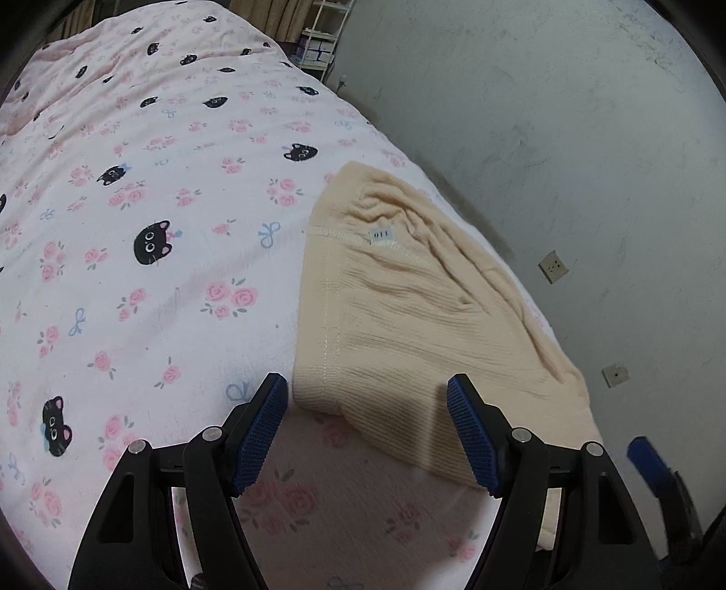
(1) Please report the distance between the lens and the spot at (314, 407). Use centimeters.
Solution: 12.3 centimeters
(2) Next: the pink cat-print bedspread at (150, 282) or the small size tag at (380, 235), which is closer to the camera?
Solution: the pink cat-print bedspread
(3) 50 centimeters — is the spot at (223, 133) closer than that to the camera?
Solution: yes
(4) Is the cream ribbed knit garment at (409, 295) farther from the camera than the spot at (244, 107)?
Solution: no
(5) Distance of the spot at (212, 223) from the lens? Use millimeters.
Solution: 167 millimeters
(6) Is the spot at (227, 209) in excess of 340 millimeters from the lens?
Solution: no
